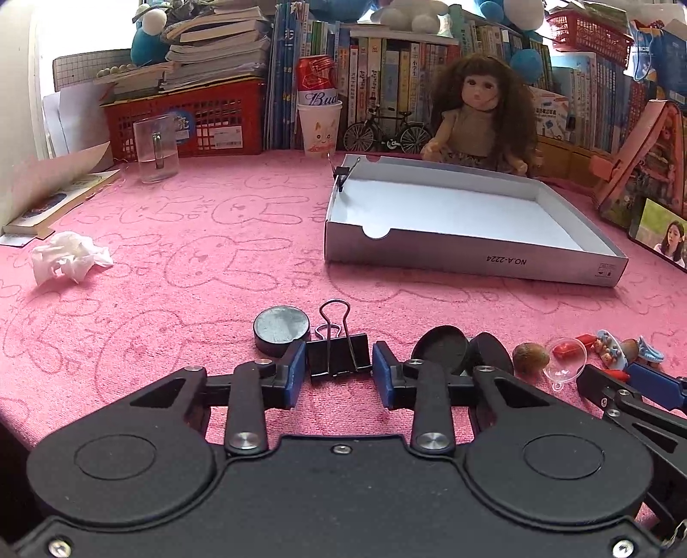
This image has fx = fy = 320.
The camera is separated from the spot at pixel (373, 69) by 0.519 m.
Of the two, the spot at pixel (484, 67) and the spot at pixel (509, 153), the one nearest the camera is the spot at pixel (484, 67).
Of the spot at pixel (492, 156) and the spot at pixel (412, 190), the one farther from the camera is the spot at pixel (492, 156).
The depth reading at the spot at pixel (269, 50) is 0.482 m.
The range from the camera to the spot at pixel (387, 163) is 0.425 m.
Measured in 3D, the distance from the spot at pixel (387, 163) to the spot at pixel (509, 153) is 0.222 m.
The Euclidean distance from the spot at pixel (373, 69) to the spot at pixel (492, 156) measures 0.276 m.
